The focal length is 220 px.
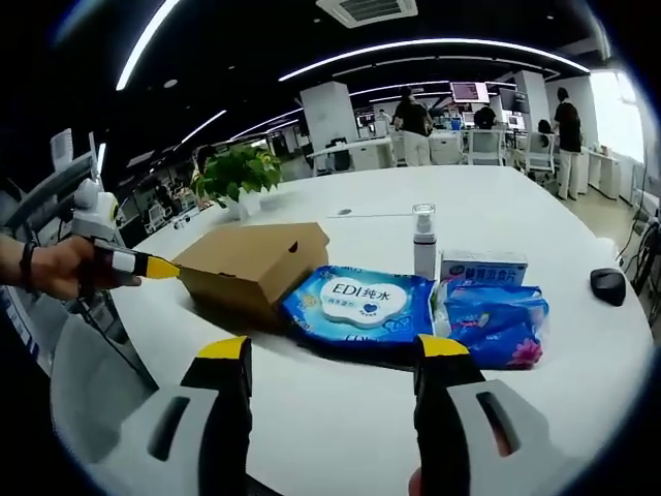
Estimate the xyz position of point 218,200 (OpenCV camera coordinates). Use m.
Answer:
(-0.456, -0.174, 0.782)

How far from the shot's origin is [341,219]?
0.577 m

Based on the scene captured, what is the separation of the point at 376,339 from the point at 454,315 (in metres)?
0.082

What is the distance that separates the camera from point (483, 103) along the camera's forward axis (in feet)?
6.949

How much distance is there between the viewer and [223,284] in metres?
0.280

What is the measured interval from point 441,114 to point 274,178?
19.704 ft

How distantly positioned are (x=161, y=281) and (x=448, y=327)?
0.720 m

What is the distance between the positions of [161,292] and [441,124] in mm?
5807

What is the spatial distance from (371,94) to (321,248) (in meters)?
6.584

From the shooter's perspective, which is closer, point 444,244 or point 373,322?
point 373,322

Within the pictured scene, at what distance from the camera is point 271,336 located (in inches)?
10.75

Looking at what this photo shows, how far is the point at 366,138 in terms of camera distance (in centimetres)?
500.2

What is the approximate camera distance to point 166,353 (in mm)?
257

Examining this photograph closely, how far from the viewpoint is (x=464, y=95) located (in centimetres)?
203.5

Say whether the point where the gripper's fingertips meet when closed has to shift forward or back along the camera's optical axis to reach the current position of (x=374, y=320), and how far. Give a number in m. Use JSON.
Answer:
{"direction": "forward", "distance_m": 0.092}

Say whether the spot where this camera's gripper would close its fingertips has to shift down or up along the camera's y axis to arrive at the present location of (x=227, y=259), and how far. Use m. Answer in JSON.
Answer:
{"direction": "up", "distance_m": 0.032}

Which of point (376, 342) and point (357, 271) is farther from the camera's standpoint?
point (357, 271)

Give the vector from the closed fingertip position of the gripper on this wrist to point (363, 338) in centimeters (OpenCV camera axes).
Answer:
(2.0, 4.0, 7.6)

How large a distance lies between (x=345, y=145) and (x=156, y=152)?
5316 mm

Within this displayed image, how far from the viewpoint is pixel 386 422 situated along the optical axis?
14.4 cm

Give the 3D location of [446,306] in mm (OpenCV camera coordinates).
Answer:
(115, 62, 190)

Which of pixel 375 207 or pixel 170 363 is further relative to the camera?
pixel 375 207

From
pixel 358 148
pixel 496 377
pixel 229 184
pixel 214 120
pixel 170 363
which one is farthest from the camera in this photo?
pixel 214 120

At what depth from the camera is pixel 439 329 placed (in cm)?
18.4

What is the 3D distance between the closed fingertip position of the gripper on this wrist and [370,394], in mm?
107

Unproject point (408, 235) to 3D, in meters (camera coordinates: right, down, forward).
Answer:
(0.157, -0.019, 0.428)

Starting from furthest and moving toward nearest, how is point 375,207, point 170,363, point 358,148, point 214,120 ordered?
1. point 214,120
2. point 358,148
3. point 375,207
4. point 170,363
